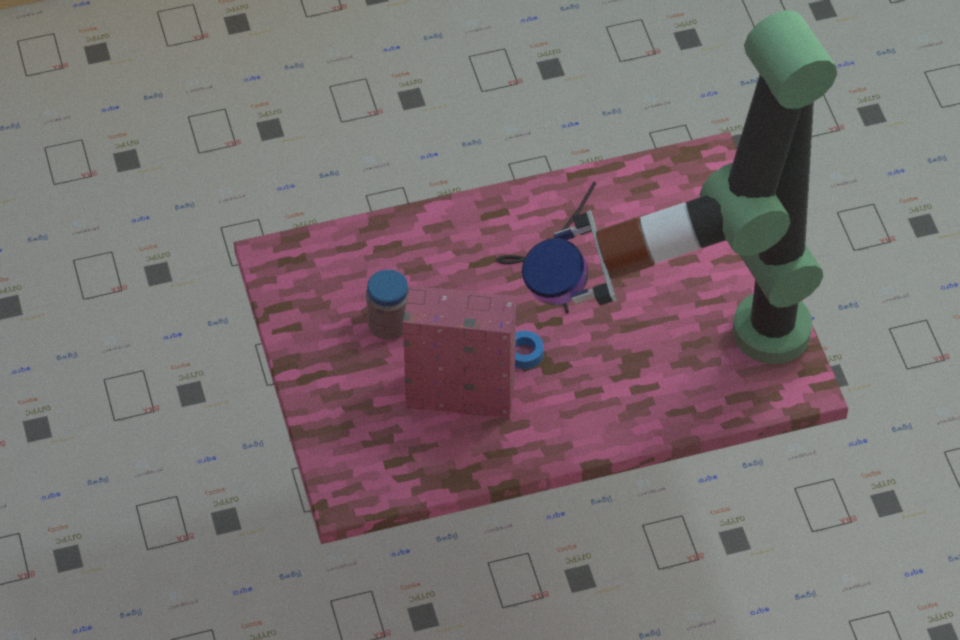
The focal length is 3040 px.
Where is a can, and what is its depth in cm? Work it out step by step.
Position in the image: (554, 271)
Endpoints: (532, 294), (577, 248)
Span in pixels = sqrt((577 - 532)^2 + (294 - 248)^2) = 64 px
Physical span: about 8.6 cm
Distance = focal length * physical span / span in pixels = 3040 * 8.6 / 64 = 408.5 cm
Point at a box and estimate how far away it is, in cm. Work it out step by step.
Position in the image: (459, 351)
Endpoints: (404, 346), (514, 357)
Span in pixels = sqrt((514 - 404)^2 + (357 - 346)^2) = 111 px
Physical span: about 15.2 cm
Distance = focal length * physical span / span in pixels = 3040 * 15.2 / 111 = 416.3 cm
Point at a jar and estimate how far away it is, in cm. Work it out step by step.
Position in the image: (386, 303)
Endpoints: (381, 337), (390, 269)
Span in pixels = sqrt((390 - 381)^2 + (337 - 269)^2) = 69 px
Physical span: about 10.3 cm
Distance = focal length * physical span / span in pixels = 3040 * 10.3 / 69 = 453.8 cm
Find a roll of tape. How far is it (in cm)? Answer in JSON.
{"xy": [532, 357], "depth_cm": 433.9}
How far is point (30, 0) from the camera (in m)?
5.795
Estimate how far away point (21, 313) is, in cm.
537.4
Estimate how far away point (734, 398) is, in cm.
432.0
